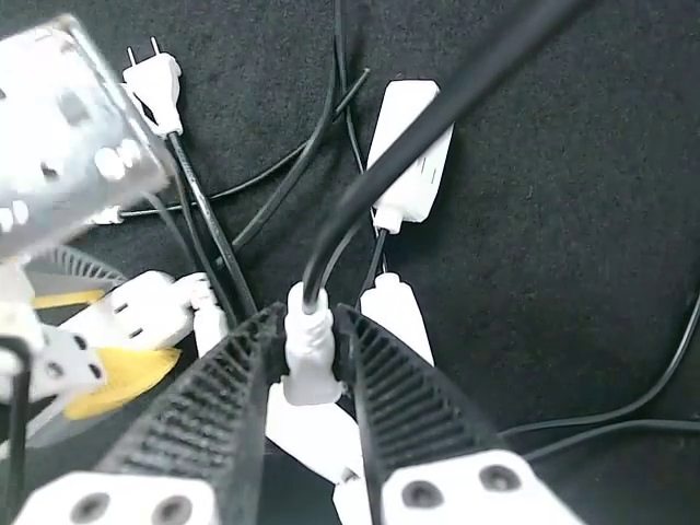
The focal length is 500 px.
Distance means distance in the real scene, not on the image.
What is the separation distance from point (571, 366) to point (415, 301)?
0.204ft

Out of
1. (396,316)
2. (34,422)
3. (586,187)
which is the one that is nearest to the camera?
(34,422)

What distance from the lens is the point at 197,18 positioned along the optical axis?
24.9cm

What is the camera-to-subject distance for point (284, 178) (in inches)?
8.68

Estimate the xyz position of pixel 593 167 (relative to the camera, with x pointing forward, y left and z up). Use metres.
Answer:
(0.201, -0.101, 0.035)

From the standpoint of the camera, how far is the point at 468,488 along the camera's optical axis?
0.244 ft

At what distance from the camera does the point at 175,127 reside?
0.23 meters

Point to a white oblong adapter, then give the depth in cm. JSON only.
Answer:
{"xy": [406, 195], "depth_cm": 19.3}

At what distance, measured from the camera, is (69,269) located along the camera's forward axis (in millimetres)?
183

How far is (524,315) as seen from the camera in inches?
7.59

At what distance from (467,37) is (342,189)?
8.9 cm

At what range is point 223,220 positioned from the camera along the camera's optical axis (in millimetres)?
223

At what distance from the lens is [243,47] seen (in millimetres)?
241

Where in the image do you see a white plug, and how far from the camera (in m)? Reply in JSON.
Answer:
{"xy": [311, 349], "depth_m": 0.123}

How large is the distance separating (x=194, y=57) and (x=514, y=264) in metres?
0.18

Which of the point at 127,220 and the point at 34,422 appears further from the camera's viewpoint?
the point at 127,220

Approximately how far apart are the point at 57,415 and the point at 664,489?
0.20 m

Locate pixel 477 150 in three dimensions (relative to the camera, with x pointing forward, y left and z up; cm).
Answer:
(21.1, -5.7, 4.5)

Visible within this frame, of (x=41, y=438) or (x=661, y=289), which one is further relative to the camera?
(x=661, y=289)
